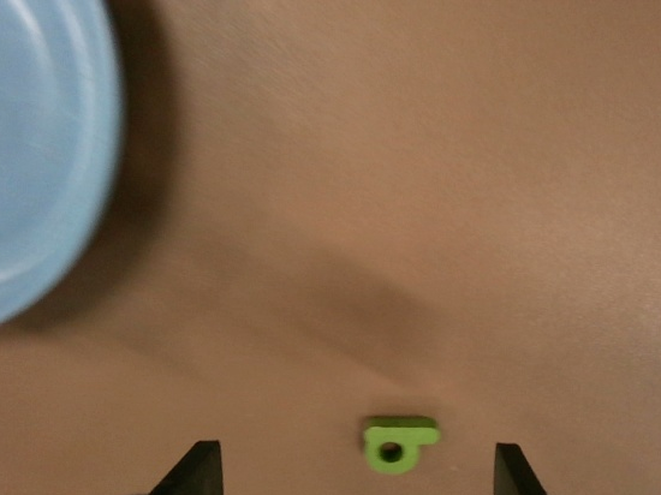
**Question:** Are my finger tips less than 9 cm off from the blue plate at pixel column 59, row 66? Reply YES or NO.
**Answer:** NO

